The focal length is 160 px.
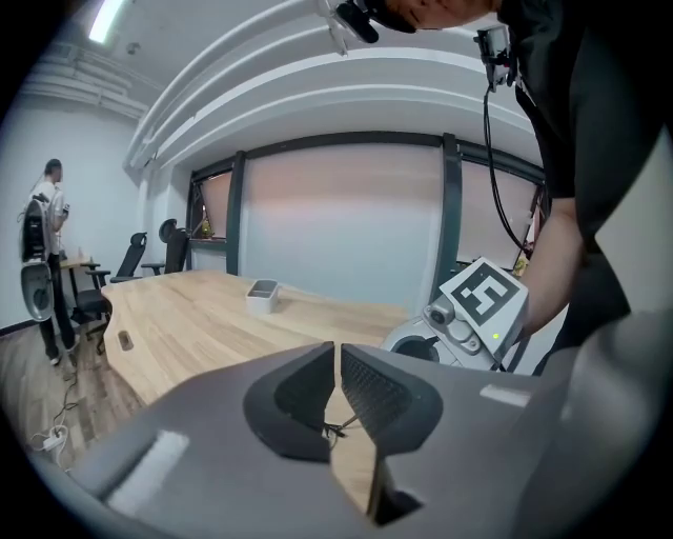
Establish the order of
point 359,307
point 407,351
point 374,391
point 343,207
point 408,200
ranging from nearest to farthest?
point 374,391, point 407,351, point 359,307, point 408,200, point 343,207

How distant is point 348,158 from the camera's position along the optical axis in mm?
1030

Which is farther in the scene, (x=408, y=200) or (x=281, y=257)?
(x=281, y=257)

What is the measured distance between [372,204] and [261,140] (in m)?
1.09

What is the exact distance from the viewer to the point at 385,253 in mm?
1049

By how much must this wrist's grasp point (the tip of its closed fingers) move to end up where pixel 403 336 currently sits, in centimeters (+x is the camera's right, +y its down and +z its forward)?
(7.6, 3.3, 7.0)

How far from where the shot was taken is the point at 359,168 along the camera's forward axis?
1.02 meters

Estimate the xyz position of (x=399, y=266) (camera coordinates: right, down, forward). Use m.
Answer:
(0.431, 0.001, 1.035)

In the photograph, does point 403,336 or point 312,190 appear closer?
point 403,336

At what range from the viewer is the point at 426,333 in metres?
0.17

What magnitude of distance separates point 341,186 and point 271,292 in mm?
886

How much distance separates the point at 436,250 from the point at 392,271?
33.3 cm

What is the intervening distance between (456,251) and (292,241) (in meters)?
1.16

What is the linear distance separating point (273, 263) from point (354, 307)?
923 mm

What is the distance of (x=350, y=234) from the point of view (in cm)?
109.9

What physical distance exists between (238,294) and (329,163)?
1072 mm

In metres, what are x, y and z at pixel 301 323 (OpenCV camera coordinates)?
(-0.110, 0.183, 0.487)

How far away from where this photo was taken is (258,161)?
4.084 ft

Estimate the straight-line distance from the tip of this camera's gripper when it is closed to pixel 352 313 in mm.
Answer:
511

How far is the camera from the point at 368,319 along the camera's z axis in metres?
0.56

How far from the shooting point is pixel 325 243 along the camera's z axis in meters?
1.16

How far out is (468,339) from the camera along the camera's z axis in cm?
12.1

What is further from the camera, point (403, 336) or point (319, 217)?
point (319, 217)

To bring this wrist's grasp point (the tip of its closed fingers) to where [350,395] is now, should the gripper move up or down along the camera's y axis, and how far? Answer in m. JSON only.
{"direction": "down", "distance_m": 0.035}

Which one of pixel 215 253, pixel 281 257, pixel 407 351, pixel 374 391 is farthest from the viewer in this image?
pixel 215 253

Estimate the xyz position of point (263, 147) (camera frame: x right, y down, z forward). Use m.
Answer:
(-0.654, -1.079, 1.168)

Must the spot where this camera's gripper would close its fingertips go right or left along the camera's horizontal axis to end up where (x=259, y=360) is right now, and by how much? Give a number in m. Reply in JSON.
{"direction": "left", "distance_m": 0.050}
